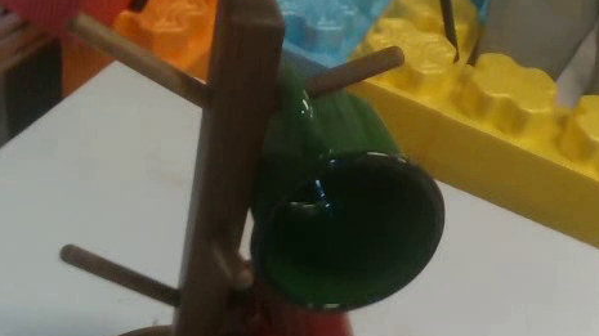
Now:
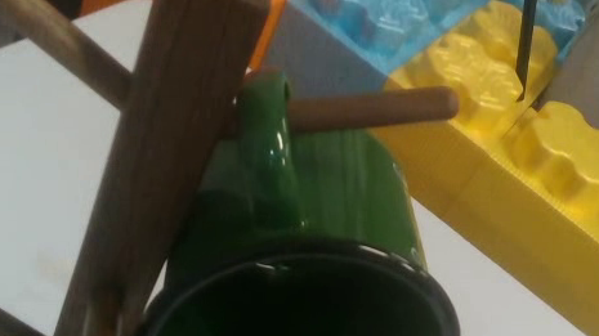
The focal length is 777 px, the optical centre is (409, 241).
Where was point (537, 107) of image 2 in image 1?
[473, 62]
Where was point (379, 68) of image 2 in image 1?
[329, 65]
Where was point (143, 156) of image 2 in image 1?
[228, 135]
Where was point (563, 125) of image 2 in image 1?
[498, 71]
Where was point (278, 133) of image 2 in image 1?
[303, 99]
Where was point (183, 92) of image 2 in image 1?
[245, 88]
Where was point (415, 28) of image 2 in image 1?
[350, 23]
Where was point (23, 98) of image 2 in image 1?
[63, 158]
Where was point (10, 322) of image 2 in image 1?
[152, 282]
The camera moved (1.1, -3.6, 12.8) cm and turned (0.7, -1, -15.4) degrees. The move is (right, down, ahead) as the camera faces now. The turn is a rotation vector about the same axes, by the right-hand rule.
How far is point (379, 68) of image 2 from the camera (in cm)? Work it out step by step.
Same point in image 1: (329, 65)
Lens distortion: small
Corrected for the turn = (329, 65) rotated by (-0.7, 1, 15.4) degrees = (391, 62)
Disparity in x = 391 - 379 = 12 px
Pixels from centre = 391 - 409 = -18 px
Depth = (focal length * move right - pixels from centre * move ahead) / disparity = (777 * 1.1 - (-18) * 12.8) / 12 = (854.7 - (-230.4)) / 12 = 1085.1 / 12 = 90.4 cm
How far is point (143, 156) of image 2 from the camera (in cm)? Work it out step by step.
Same point in image 1: (228, 135)
Lens distortion: small
Corrected for the turn = (228, 135) rotated by (-0.7, 1, 15.4) degrees = (276, 103)
Disparity in x = 276 - 143 = 133 px
Pixels from centre = 276 - 409 = -133 px
Depth = (focal length * move right - pixels from centre * move ahead) / disparity = (777 * 1.1 - (-133) * 12.8) / 133 = (854.7 - (-1702.4)) / 133 = 2557.1 / 133 = 19.2 cm
